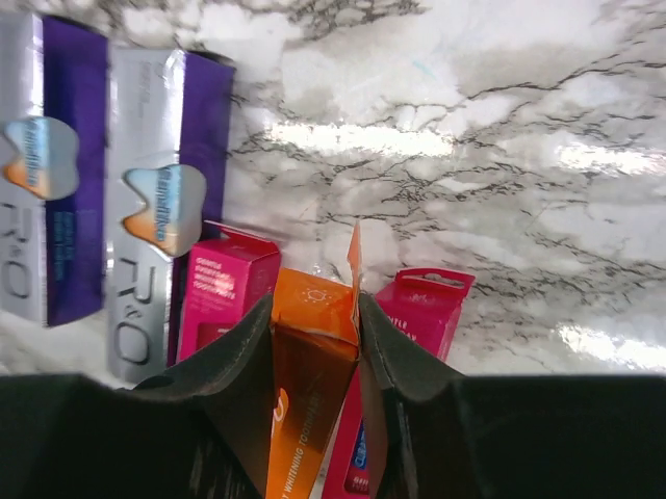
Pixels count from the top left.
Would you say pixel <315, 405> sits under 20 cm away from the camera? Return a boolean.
true

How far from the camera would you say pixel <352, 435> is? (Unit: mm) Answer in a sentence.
In this image, the depth of pixel <352, 435> is roughly 194 mm.

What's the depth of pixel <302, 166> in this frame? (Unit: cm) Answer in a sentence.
Pixel <302, 166> is at a depth of 22.3 cm.

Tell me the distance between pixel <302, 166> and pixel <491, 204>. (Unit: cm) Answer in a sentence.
The vector from pixel <302, 166> to pixel <491, 204> has a length of 10.0 cm.

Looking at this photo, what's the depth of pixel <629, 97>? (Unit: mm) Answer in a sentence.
Seen from the camera, pixel <629, 97> lies at a depth of 167 mm.

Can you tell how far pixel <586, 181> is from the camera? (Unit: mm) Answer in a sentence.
From the lens, pixel <586, 181> is about 177 mm away.

